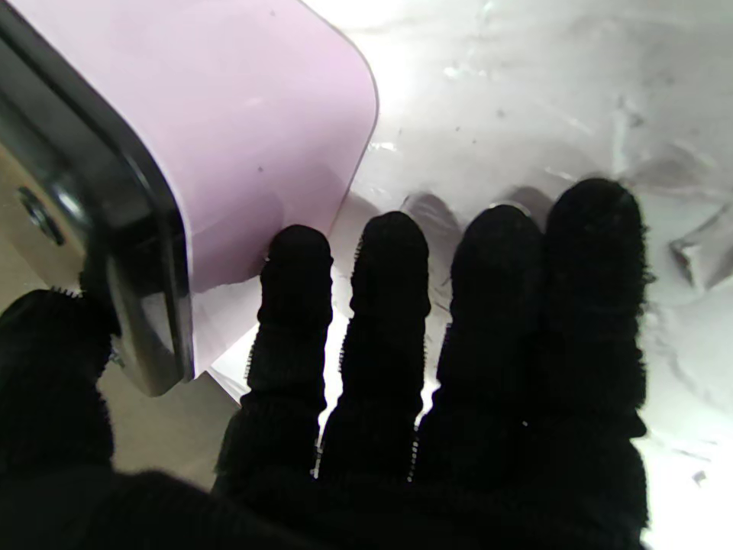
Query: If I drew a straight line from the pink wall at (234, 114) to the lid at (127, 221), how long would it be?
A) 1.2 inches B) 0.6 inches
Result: A
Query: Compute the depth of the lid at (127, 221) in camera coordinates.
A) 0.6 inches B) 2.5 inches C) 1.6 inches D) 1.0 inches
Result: B
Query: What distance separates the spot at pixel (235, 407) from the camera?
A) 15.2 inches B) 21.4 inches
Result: A
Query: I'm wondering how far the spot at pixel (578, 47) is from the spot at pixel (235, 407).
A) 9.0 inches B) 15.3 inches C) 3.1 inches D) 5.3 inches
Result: B
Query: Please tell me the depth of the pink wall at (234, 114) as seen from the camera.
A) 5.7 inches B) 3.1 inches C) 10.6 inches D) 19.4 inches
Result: B
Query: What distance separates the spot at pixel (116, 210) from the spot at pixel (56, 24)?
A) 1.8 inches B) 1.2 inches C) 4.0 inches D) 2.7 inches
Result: B
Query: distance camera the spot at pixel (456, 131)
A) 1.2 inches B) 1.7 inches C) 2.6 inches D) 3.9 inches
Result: D
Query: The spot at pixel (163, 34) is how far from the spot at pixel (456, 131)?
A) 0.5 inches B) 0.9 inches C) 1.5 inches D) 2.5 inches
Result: D
